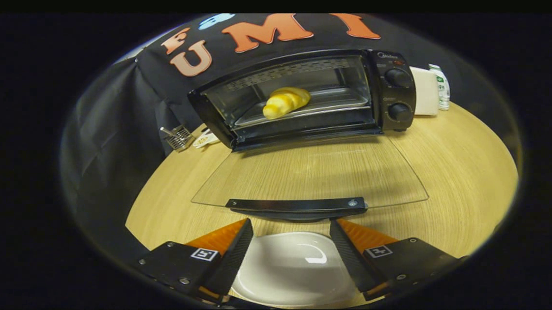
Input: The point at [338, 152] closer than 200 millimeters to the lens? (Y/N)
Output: N
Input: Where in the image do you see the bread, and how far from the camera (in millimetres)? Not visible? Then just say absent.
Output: [285, 101], 257 millimeters
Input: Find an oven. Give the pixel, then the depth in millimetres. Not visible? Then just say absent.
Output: [309, 96], 299 millimeters
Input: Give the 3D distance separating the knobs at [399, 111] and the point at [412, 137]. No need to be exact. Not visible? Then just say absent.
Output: 93 millimeters
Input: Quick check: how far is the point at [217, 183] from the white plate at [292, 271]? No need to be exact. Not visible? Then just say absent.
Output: 245 millimeters
